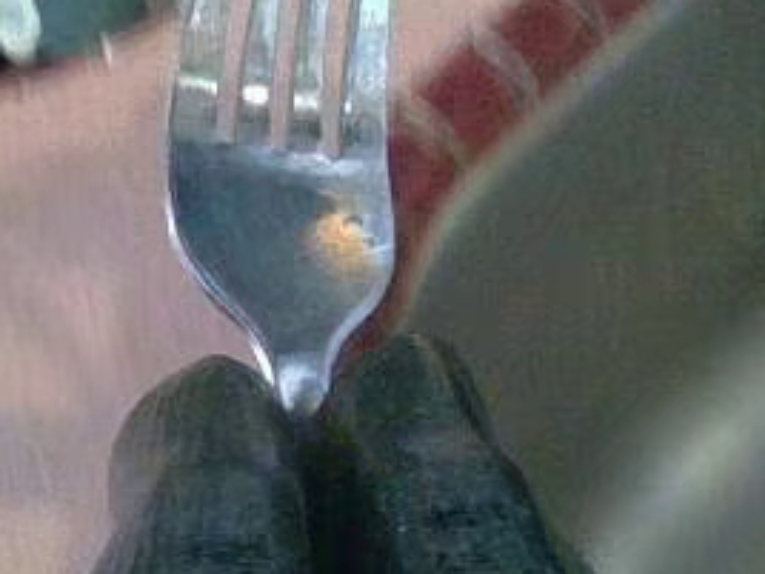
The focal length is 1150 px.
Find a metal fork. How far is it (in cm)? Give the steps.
Position in the image: (278, 178)
Endpoints: (172, 91), (383, 91)
Size in the image = 383 − 172 = 211 px
Real size ≈ 2.3 cm
Depth = focal length × real size ÷ size in the image = 1150 × 2.3 ÷ 211 = 12.5 cm
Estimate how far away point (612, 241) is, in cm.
23.8
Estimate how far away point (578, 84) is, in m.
0.209
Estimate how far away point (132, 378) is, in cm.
19.3
